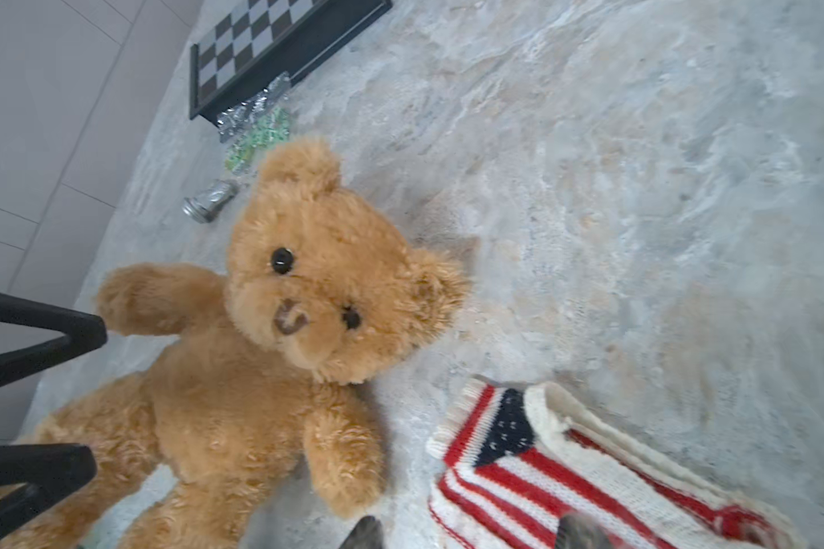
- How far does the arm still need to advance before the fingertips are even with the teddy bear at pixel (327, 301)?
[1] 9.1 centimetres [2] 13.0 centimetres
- [2] 13.0 centimetres
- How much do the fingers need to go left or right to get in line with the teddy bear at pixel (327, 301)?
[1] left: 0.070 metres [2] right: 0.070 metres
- [1] left: 0.070 metres
